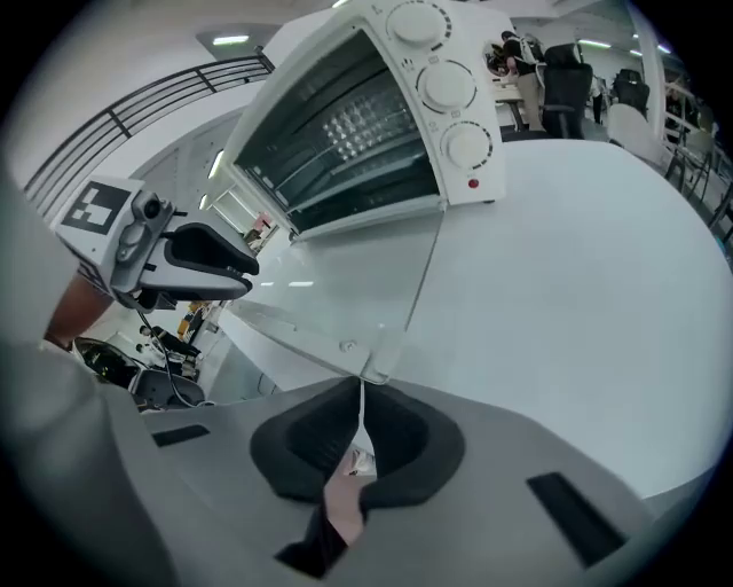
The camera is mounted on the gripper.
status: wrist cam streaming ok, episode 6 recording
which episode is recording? episode 6
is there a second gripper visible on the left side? yes, there is
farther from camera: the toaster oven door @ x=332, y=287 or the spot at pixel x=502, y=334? The toaster oven door @ x=332, y=287.
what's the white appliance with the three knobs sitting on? a white table
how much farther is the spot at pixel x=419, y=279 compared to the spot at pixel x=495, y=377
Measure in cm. About 8.5 cm.
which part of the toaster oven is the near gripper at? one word door
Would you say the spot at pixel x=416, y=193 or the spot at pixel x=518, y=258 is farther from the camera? The spot at pixel x=416, y=193.
